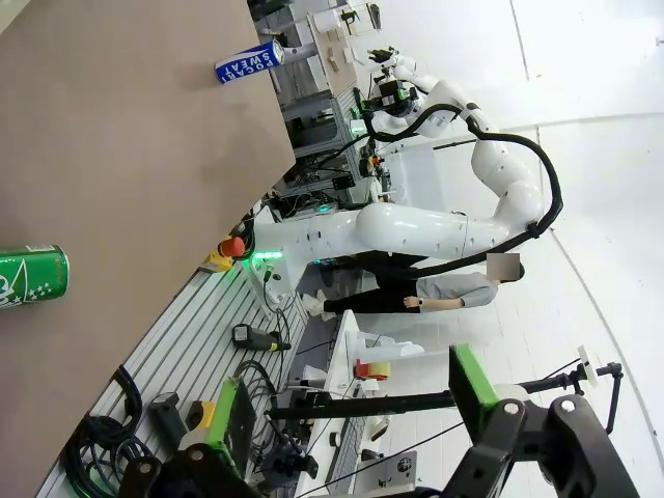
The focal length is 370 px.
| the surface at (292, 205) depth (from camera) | 3210mm |
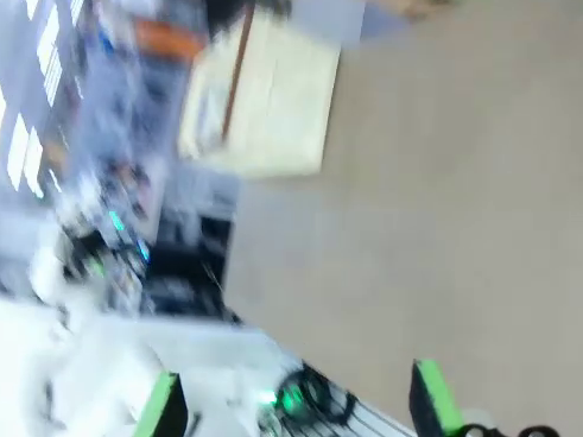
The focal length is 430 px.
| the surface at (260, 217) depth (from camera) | 1001mm |
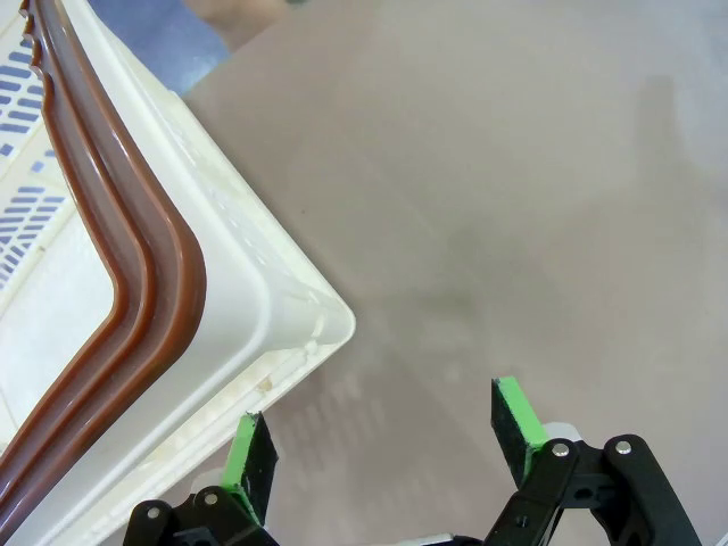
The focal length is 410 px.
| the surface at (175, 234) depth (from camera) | 72mm |
